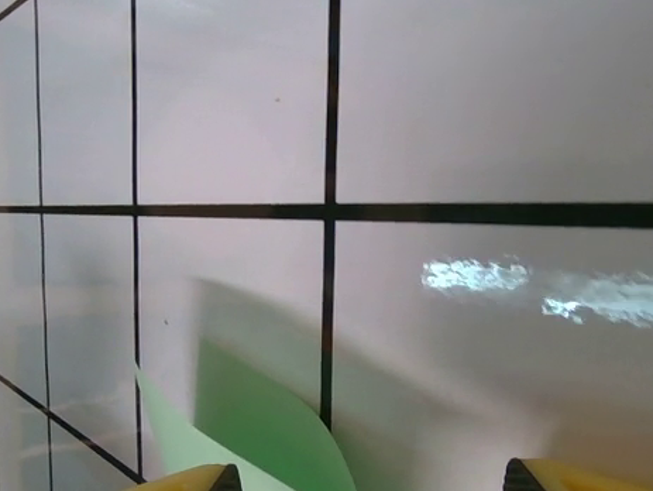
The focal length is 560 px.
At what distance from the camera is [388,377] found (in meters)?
0.117

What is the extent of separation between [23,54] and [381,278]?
0.829ft

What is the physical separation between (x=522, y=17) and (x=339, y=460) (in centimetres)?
10.0

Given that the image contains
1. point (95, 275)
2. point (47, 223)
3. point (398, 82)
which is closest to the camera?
point (398, 82)

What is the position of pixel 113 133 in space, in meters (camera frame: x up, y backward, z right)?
(0.041, -0.213, -0.078)

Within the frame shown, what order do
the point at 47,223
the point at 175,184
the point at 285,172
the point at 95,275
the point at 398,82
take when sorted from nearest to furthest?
the point at 398,82, the point at 285,172, the point at 175,184, the point at 95,275, the point at 47,223

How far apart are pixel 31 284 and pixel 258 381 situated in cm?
19.2

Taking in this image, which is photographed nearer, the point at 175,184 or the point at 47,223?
the point at 175,184

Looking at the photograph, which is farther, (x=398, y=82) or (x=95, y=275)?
(x=95, y=275)

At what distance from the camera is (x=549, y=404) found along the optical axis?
0.091m

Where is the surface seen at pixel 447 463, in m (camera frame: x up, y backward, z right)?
(-0.043, -0.106, 0.024)

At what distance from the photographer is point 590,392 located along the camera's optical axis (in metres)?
0.086

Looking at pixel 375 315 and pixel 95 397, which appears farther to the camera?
pixel 95 397

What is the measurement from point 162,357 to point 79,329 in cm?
7.5

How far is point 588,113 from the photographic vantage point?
87 mm

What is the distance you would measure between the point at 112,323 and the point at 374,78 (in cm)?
15.2

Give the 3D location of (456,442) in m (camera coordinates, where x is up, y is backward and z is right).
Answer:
(-0.038, -0.104, 0.025)

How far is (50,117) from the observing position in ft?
0.861

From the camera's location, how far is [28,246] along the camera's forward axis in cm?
29.1

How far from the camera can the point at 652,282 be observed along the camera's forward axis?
0.260ft

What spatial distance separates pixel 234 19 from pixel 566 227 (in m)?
0.109

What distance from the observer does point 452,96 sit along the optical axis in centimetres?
10.5

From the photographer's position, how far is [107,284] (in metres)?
0.221
